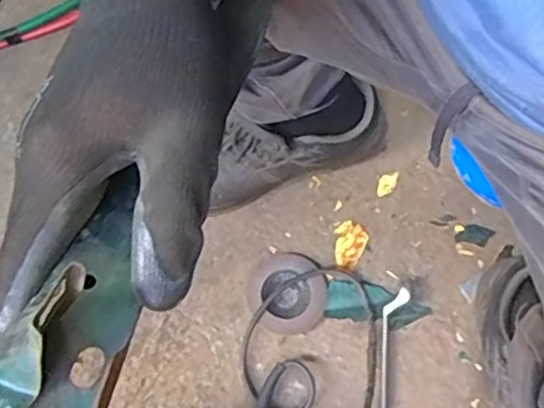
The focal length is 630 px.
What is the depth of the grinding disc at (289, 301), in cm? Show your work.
Edge pixels: (288, 252), (288, 336)
True size ≈ 9.8 cm
Size in pixels = 336 - 252 = 84 px
Distance from the camera = focal length * true size / size in pixels = 630 * 9.8 / 84 = 73.5 cm
